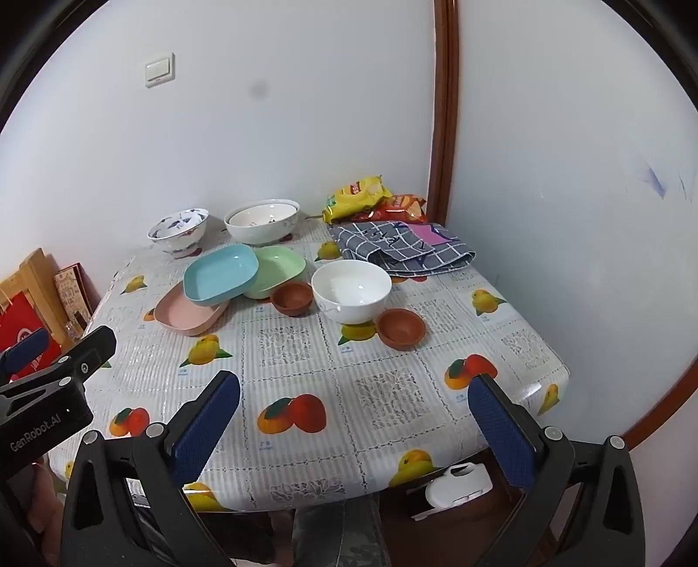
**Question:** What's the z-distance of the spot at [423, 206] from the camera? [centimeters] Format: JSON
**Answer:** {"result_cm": 84.8}

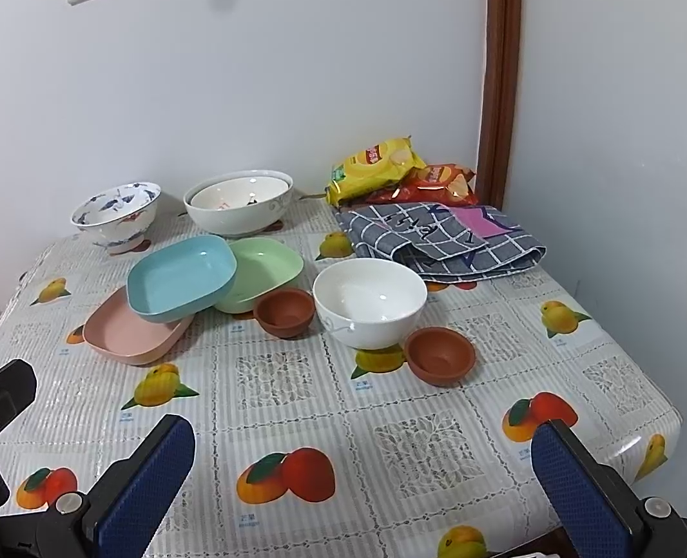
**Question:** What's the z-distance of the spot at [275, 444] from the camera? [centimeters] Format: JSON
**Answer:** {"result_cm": 32.7}

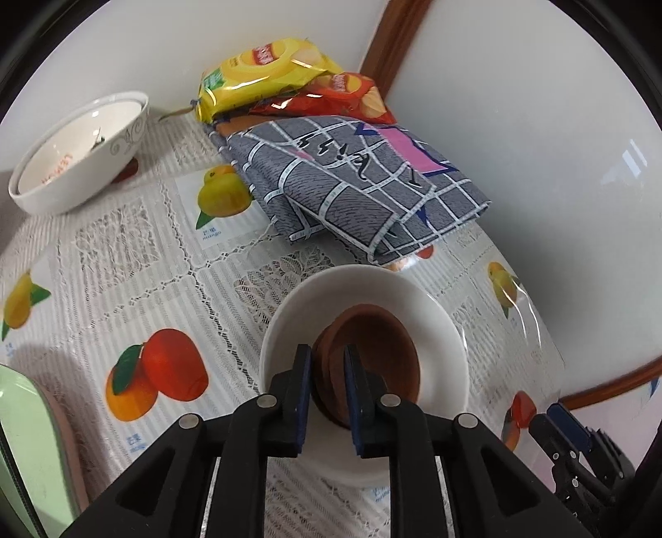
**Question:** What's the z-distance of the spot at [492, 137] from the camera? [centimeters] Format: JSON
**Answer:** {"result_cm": 32.1}

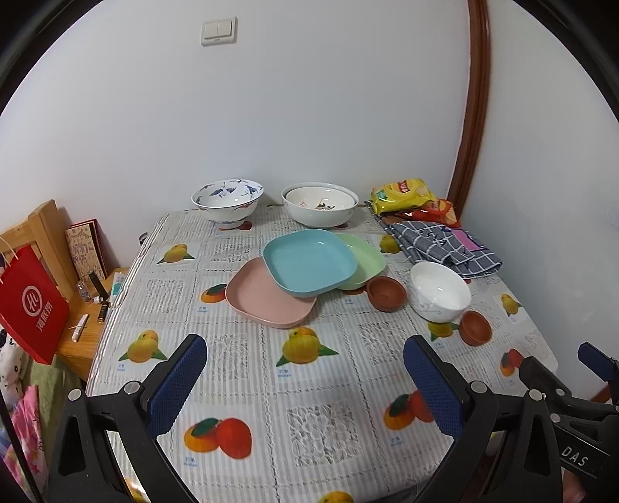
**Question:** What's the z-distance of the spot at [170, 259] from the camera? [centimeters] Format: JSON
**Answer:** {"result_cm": 45.0}

